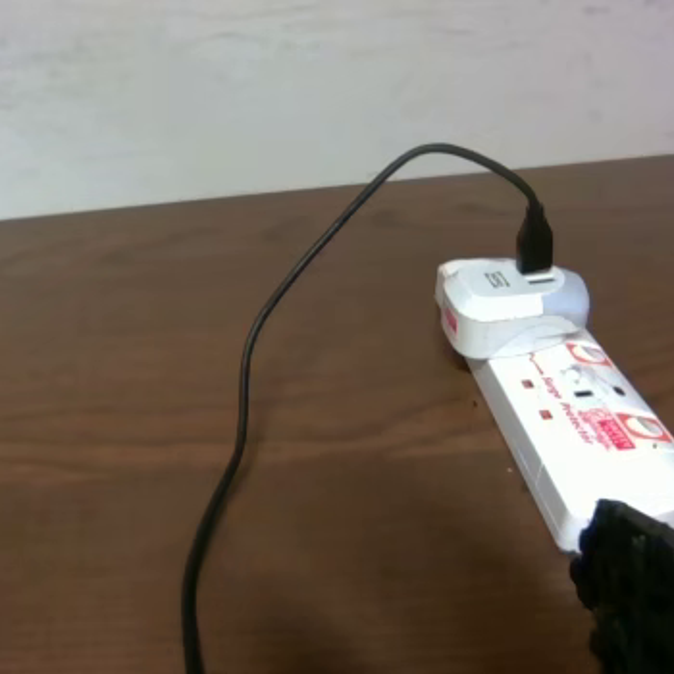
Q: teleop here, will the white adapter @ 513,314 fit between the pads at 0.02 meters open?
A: no
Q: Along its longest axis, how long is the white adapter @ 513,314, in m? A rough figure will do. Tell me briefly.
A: Around 0.07 meters, longest side.
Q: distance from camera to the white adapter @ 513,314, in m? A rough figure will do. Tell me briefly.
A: 0.31 meters or so.
